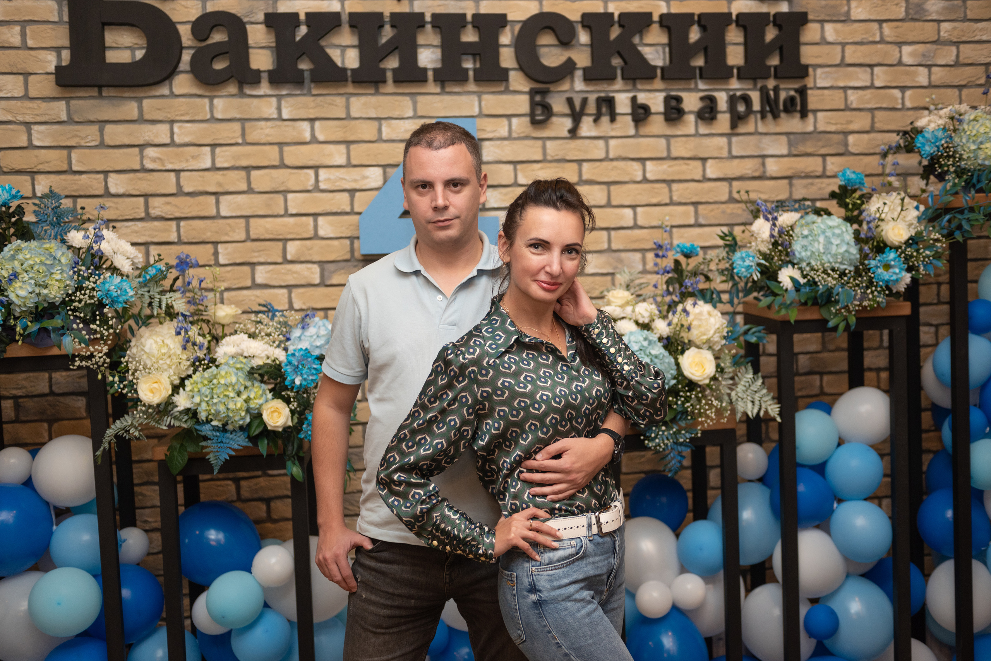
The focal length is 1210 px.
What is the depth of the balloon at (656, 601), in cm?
301.5
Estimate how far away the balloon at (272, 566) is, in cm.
337.4
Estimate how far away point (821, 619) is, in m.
3.67
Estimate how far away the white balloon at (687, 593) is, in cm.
367.6
